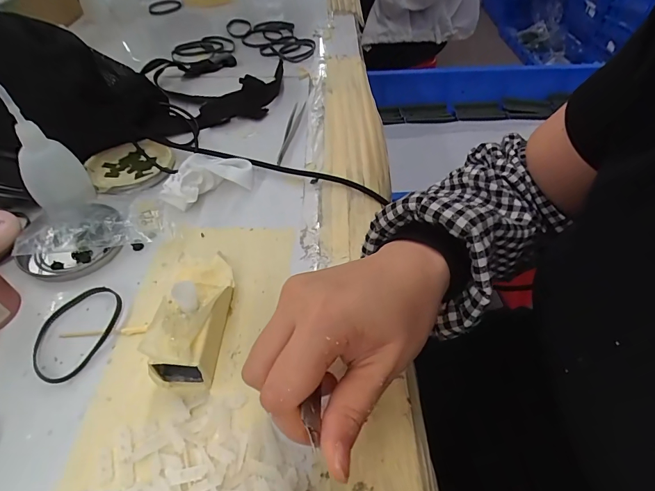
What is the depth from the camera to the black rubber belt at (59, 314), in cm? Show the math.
Opposite edges: (110, 288), (40, 378)
True size across the line of sight ≈ 7.9 cm
Size in the image = √((110 − 40)² + (378 − 288)²) = 114 px
Focal length ≈ 390 px
Depth = focal length × true size / size in the image = 390 × 7.9 / 114 = 27.0 cm
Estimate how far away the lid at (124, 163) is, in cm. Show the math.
Opposite edges: (89, 177), (174, 155)
True size across the line of sight ≈ 8.7 cm
Size in the image = √((174 − 89)² + (177 − 155)²) = 88 px
Depth = focal length × true size / size in the image = 390 × 8.7 / 88 = 38.6 cm
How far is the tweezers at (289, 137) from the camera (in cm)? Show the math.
Opposite edges: (298, 104), (277, 164)
True size across the line of sight ≈ 7.2 cm
Size in the image = √((298 − 277)² + (164 − 104)²) = 64 px
Depth = focal length × true size / size in the image = 390 × 7.2 / 64 = 43.9 cm
